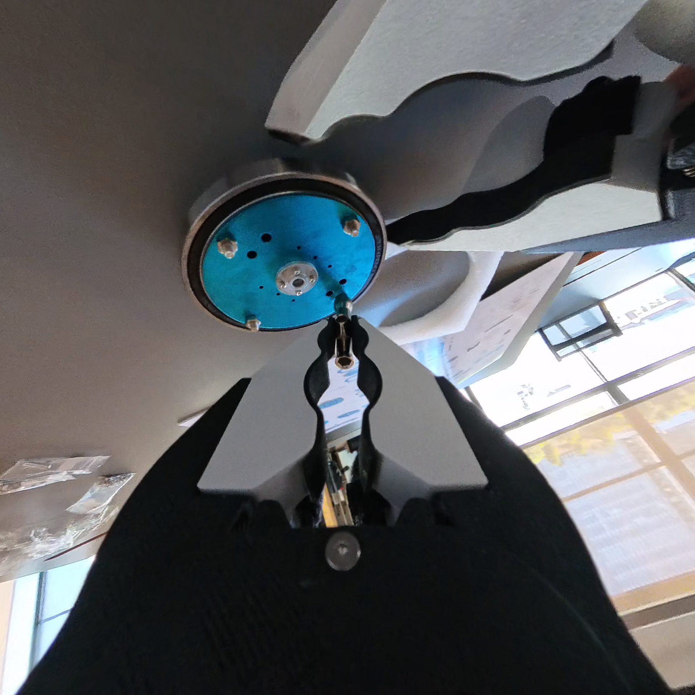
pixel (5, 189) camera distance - 10 centimetres
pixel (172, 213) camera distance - 12 centimetres
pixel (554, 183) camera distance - 9 centimetres
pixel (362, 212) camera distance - 12 centimetres
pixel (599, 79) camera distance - 9 centimetres
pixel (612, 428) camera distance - 286 centimetres
